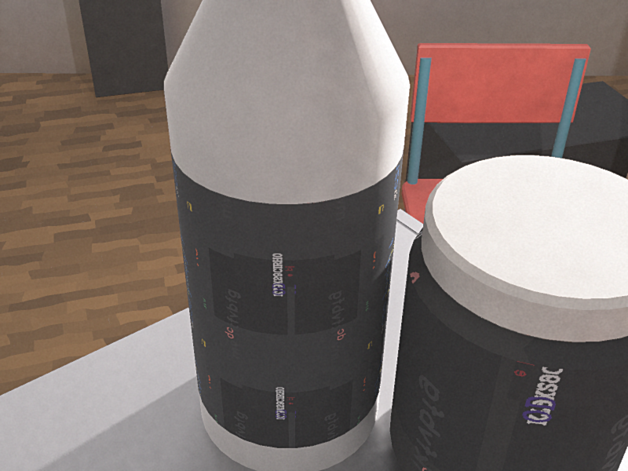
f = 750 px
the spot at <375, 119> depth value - 0.2 meters
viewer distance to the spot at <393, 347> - 0.3 meters
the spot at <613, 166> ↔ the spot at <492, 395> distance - 2.6 meters
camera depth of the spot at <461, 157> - 2.4 meters
